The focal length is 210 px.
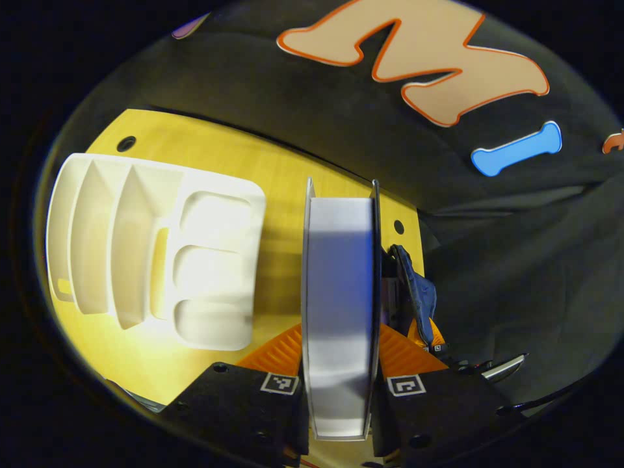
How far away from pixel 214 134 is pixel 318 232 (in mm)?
490

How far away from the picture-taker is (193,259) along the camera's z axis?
22.3 centimetres

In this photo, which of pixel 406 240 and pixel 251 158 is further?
pixel 406 240

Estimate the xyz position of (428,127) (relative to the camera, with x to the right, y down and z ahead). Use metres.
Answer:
(0.205, -0.230, 0.294)

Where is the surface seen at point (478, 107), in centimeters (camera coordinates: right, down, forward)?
(26.0, -24.8, 19.7)

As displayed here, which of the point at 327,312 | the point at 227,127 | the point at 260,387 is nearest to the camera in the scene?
the point at 260,387

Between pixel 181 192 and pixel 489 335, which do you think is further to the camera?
pixel 489 335

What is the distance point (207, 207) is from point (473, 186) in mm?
644

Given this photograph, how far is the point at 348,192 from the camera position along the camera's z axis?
593 millimetres

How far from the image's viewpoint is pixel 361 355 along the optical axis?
0.086 metres

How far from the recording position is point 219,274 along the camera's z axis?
0.233 m

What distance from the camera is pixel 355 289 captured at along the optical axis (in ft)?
0.312

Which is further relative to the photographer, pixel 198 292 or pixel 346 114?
pixel 346 114

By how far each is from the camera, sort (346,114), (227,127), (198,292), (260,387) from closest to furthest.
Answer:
1. (260,387)
2. (198,292)
3. (346,114)
4. (227,127)

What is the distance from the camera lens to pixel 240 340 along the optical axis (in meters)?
0.220

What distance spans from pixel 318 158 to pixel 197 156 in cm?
32.9

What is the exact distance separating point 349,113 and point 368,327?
372 millimetres

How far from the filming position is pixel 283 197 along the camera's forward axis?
484mm

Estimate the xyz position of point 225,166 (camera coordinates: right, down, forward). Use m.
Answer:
(-0.203, -0.174, 0.425)

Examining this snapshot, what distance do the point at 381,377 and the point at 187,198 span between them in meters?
0.265

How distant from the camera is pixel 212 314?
0.721ft

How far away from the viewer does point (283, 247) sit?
450 mm

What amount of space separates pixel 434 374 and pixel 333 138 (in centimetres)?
46.0
